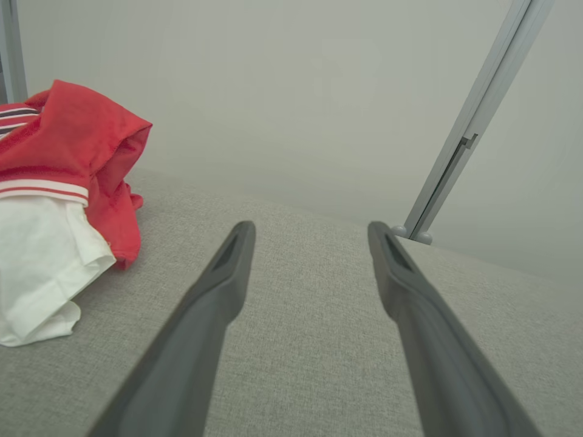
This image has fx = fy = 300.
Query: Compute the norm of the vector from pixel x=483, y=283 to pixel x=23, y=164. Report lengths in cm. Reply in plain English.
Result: The direct distance between pixel x=483, y=283 and pixel x=23, y=164 works out to 48 centimeters.
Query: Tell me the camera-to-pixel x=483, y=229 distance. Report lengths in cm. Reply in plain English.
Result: The estimated depth of pixel x=483, y=229 from the camera is 69 centimeters.
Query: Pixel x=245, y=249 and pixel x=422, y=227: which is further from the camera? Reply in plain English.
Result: Ranking pixel x=245, y=249 and pixel x=422, y=227 by depth, the farther comes out as pixel x=422, y=227.
